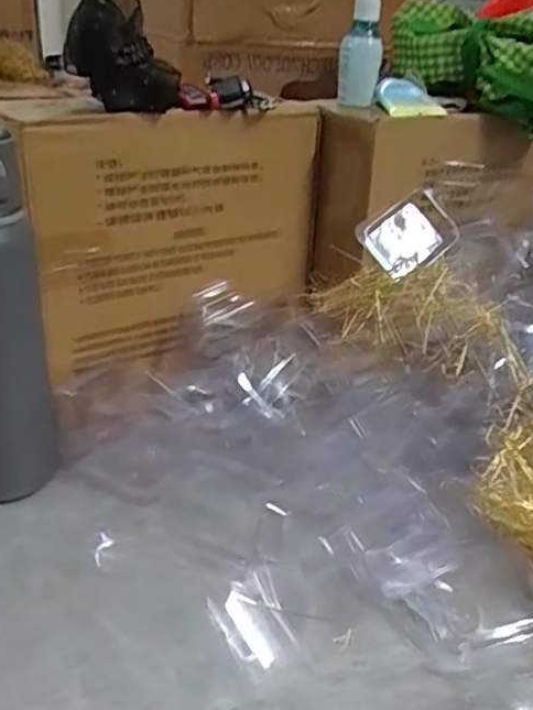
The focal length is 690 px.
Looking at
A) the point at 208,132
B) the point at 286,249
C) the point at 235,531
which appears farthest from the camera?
the point at 286,249

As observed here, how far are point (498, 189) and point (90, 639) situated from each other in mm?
552

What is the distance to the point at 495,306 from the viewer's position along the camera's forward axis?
0.55 metres

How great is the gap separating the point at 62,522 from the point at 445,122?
0.49m

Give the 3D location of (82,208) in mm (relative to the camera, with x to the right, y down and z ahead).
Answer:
(-147, -117, 550)

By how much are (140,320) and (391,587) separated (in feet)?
1.05

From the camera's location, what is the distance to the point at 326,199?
681mm

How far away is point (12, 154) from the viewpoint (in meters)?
0.45

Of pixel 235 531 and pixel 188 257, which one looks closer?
pixel 235 531

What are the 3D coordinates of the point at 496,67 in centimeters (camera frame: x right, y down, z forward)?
(22.2, -27.8, 66.2)

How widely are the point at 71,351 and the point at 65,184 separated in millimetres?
142

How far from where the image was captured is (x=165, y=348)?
2.140 feet

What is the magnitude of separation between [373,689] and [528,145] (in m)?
0.57

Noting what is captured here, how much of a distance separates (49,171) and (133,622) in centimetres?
33.1

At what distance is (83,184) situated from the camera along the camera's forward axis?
54.3 cm

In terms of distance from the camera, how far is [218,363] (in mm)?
659

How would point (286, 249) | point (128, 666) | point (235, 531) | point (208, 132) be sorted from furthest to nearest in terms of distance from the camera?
1. point (286, 249)
2. point (208, 132)
3. point (235, 531)
4. point (128, 666)

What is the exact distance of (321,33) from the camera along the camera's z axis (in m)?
0.83

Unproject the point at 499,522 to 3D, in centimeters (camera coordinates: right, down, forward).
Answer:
(15.7, 11.3, 46.5)

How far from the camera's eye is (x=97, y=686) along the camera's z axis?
39.5 cm

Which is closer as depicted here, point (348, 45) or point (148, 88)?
point (148, 88)

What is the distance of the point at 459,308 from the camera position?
0.56 meters

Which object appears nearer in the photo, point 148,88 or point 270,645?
point 270,645
